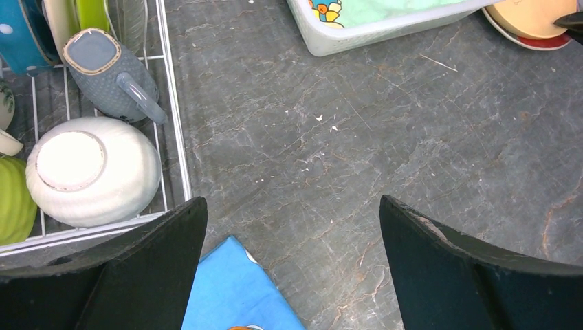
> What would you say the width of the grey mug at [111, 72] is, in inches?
Just about 2.4 inches.
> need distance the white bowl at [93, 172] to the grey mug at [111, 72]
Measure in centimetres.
The distance is about 9.0 centimetres.
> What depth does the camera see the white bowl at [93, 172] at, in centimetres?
The camera is 25.9 centimetres from the white bowl at [93, 172].
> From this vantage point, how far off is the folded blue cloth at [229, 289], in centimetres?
Around 32.9 centimetres.
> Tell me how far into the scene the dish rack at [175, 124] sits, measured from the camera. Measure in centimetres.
Depth: 31.5 centimetres.
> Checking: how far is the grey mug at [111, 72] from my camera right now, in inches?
Approximately 10.3 inches.
